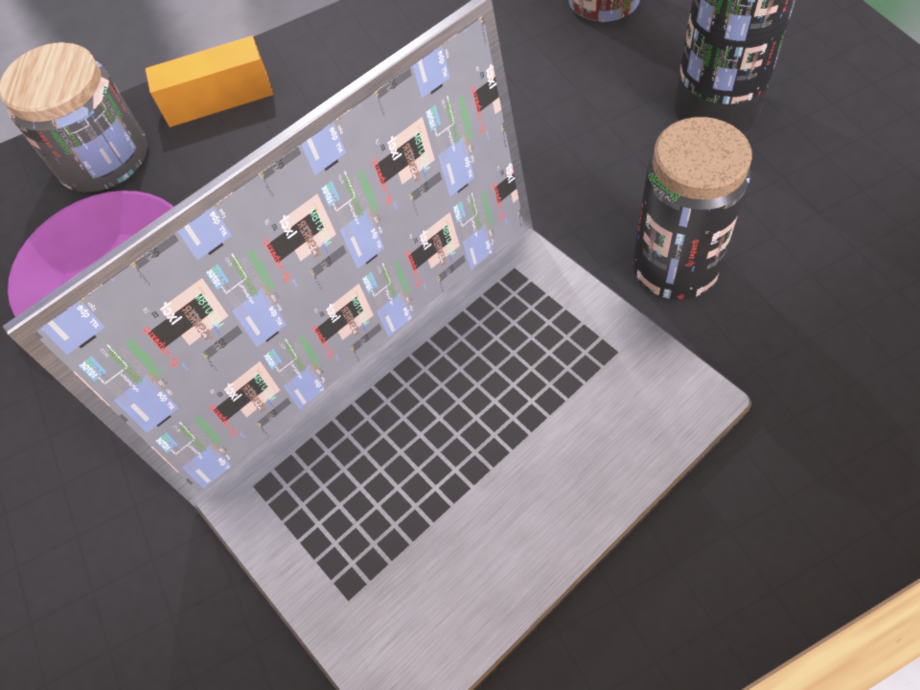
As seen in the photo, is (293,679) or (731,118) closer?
(293,679)

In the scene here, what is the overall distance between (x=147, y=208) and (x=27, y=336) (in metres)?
0.32

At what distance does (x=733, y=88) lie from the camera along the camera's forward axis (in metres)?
0.67

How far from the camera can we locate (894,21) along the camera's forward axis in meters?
1.69

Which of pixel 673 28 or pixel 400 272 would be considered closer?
pixel 400 272

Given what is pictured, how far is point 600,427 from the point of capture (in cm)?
57.9

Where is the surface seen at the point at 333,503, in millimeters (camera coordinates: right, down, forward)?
(-89, 111, 568)

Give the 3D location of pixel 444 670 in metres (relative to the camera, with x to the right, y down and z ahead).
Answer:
(-0.010, 0.204, 0.508)

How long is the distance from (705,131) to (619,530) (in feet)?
0.90

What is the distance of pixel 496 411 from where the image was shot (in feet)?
1.94

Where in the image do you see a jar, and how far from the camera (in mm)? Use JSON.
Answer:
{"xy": [690, 206], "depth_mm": 537}

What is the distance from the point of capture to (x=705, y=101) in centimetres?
68.7

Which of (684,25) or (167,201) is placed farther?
(684,25)

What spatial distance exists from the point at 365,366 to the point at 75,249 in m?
0.30

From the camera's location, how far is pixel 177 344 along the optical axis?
49.0 cm

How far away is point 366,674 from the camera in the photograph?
0.51m

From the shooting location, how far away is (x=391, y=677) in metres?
0.51

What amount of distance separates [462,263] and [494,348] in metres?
0.07
